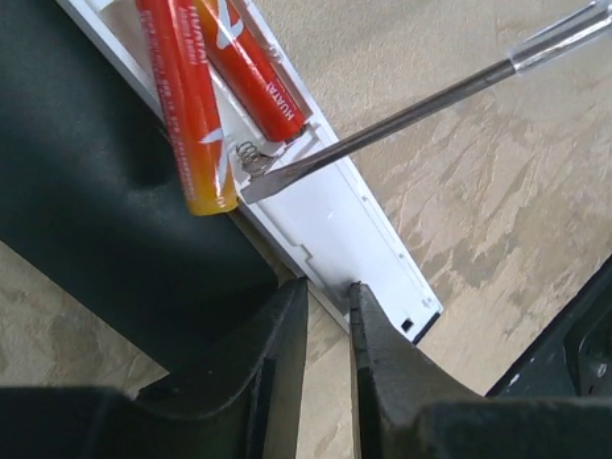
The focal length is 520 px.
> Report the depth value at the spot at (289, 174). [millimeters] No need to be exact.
120mm.
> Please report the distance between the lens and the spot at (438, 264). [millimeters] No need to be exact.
208mm.
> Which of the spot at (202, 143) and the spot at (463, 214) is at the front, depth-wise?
The spot at (202, 143).
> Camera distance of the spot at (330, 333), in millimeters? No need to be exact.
184mm.
